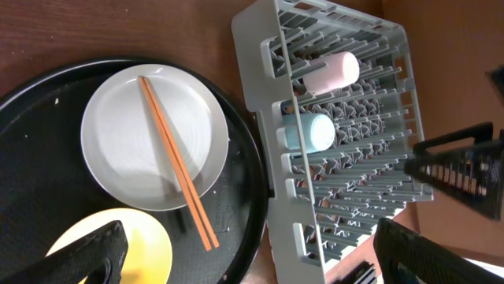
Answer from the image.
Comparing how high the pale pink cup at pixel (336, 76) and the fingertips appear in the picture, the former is higher.
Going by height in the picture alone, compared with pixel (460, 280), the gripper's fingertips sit higher.
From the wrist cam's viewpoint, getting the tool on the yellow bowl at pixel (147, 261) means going down.
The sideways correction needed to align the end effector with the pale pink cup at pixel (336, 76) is 0.15 m to the right.
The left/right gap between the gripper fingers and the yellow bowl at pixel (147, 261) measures 0.12 m to the left.
